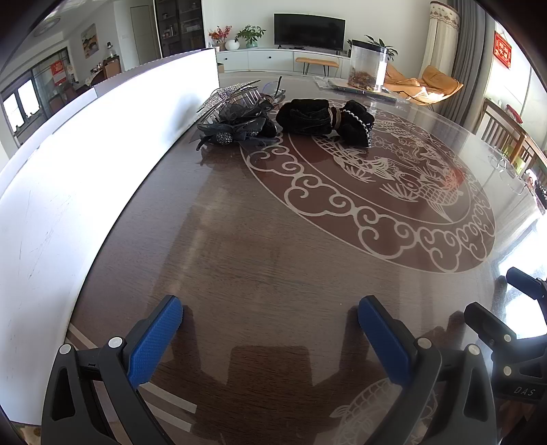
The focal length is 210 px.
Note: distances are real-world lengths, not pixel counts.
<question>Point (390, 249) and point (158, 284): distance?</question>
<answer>Approx. 16.1 cm</answer>
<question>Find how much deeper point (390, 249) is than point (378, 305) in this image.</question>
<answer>Approx. 4.1 cm</answer>
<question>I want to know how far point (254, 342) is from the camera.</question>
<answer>Approx. 10.3 cm</answer>
